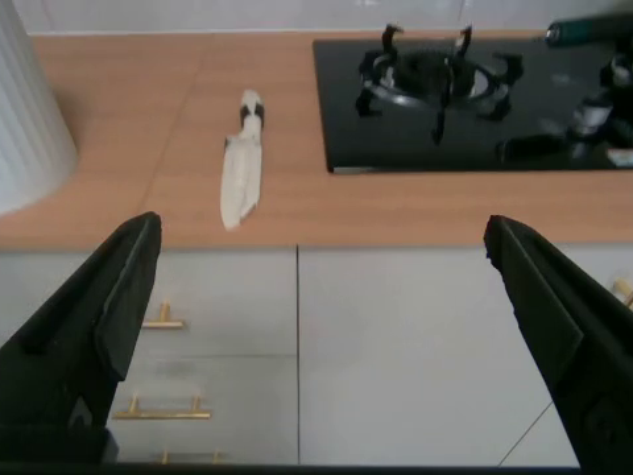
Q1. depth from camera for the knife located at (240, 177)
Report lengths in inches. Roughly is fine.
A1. 17 in

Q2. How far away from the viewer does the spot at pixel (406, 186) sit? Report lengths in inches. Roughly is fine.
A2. 18 in

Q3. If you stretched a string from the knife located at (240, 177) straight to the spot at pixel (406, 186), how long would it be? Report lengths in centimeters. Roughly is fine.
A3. 17 cm

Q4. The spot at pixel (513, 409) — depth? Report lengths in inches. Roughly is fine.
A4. 29 in

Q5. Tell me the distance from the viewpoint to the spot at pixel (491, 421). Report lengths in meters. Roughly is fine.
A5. 0.78 m

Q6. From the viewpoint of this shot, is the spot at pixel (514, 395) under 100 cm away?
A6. yep

